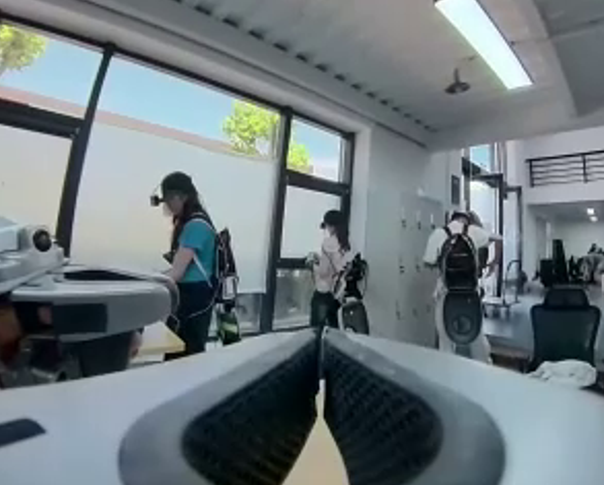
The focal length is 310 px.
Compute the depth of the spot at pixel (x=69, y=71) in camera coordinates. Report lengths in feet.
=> 5.7
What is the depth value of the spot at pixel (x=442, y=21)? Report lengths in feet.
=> 5.6
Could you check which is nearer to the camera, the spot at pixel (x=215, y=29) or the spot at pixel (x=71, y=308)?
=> spot at pixel (x=71, y=308)
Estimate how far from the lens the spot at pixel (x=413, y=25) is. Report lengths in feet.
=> 5.9
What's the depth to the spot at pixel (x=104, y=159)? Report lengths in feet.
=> 6.7
